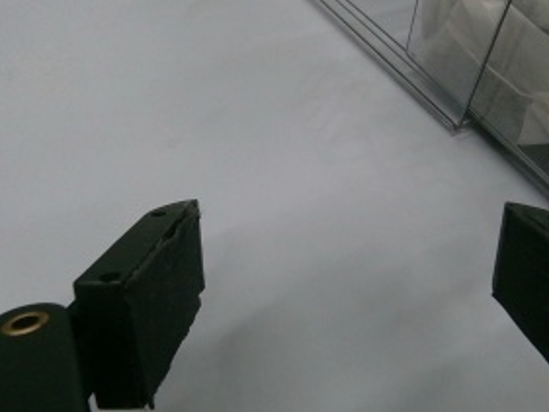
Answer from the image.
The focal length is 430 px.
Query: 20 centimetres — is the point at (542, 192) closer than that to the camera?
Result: Yep.
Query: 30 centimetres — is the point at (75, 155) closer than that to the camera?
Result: Yep.
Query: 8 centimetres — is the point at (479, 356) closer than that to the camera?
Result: Nope.
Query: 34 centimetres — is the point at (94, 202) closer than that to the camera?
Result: Yep.
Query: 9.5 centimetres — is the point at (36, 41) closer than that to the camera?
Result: Nope.
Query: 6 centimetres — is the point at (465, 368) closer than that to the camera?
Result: Nope.
